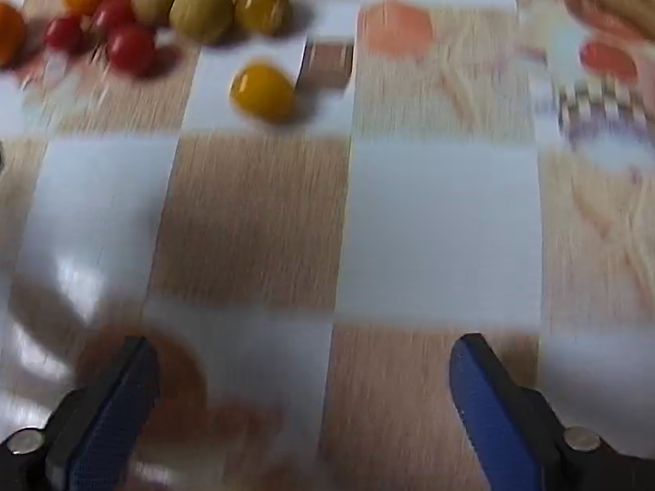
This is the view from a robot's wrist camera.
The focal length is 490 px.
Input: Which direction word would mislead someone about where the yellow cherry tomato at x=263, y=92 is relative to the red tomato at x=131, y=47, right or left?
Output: left
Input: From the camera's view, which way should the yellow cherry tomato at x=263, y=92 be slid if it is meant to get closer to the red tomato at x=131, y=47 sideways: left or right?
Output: left
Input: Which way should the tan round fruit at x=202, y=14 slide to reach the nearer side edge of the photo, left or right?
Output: left
